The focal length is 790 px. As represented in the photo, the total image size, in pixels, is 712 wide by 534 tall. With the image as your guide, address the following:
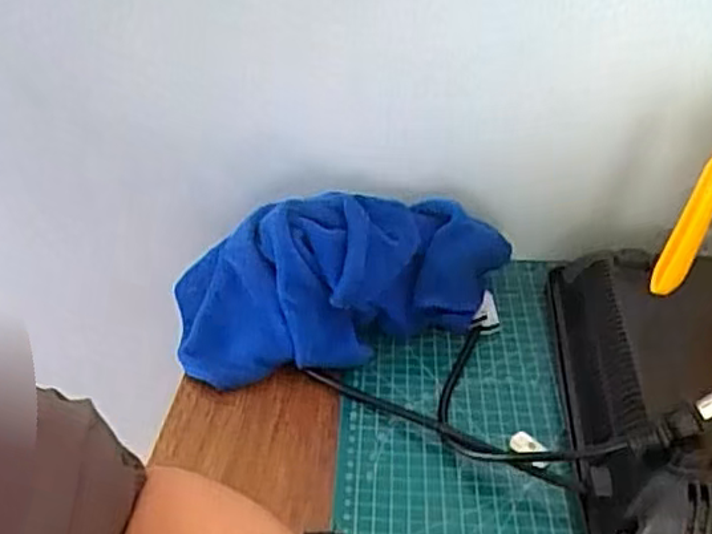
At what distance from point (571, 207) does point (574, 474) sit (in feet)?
0.867

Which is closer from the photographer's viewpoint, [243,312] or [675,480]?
[675,480]

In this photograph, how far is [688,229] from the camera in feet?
1.532

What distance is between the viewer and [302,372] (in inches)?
21.04

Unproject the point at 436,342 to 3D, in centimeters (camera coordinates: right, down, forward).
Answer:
(5.8, 5.4, 56.8)

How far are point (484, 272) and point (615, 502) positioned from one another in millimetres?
229

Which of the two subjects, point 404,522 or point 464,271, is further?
point 464,271

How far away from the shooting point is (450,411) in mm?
519

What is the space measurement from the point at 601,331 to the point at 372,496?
199 mm

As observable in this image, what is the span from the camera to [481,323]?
576 millimetres

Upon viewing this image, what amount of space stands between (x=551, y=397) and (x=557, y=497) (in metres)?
0.089

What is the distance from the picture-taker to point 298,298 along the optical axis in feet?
1.756

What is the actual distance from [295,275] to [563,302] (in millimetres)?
200

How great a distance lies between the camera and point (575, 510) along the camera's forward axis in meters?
0.444

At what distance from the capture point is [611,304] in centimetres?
54.8

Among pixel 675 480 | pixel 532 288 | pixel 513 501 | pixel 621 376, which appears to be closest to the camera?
pixel 675 480

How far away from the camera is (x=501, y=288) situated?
24.48 inches

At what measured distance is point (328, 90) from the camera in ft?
1.740

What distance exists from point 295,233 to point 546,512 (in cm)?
23.7

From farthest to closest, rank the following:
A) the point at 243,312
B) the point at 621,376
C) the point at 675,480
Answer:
the point at 243,312 > the point at 621,376 > the point at 675,480

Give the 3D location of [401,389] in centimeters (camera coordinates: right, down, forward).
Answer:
(3.1, 8.3, 53.4)

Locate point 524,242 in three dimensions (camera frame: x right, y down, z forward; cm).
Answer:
(14.8, -2.2, 69.8)

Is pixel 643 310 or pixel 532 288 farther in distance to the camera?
pixel 532 288
